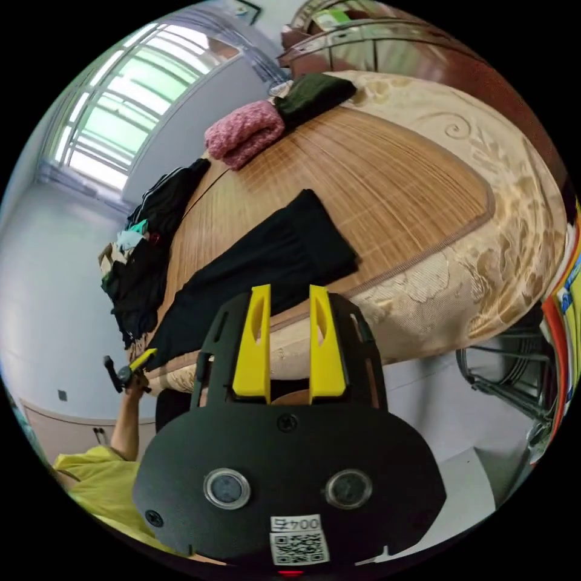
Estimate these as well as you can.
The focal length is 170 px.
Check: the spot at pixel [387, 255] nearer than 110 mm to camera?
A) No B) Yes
A) No

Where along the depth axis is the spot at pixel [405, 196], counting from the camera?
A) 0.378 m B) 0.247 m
B) 0.247 m

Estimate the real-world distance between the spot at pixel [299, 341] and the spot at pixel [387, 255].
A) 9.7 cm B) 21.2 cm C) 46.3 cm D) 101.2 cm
B) 21.2 cm

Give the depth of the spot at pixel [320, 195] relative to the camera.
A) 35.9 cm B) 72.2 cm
A) 35.9 cm

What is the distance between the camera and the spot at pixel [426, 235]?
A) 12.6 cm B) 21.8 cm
B) 21.8 cm

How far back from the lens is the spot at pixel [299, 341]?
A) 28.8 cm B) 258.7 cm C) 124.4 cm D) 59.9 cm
A) 28.8 cm

